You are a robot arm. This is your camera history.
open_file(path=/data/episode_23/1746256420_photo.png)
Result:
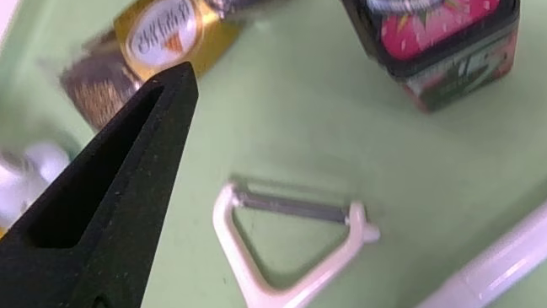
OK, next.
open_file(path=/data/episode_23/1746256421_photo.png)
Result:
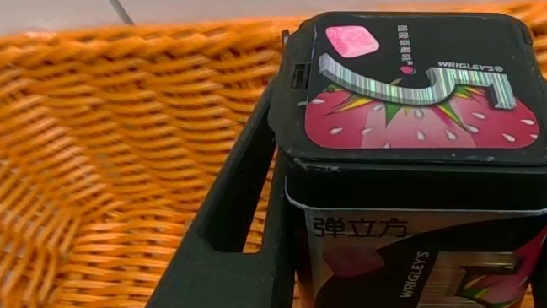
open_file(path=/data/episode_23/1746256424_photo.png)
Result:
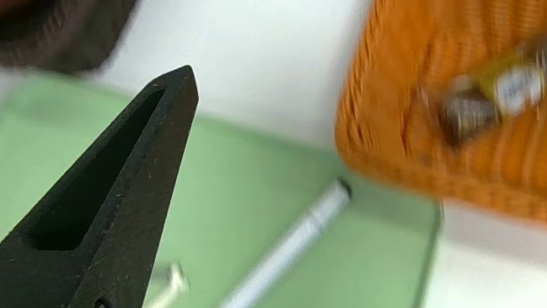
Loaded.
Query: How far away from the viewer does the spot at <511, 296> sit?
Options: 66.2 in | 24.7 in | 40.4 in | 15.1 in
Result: 15.1 in
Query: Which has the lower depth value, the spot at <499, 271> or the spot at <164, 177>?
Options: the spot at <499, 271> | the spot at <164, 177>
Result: the spot at <164, 177>
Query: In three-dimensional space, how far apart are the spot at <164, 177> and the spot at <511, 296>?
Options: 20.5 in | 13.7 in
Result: 13.7 in
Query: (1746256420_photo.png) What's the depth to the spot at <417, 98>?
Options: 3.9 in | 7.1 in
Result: 7.1 in
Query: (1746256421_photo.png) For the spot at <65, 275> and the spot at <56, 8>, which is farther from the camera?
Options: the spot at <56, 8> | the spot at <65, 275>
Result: the spot at <65, 275>
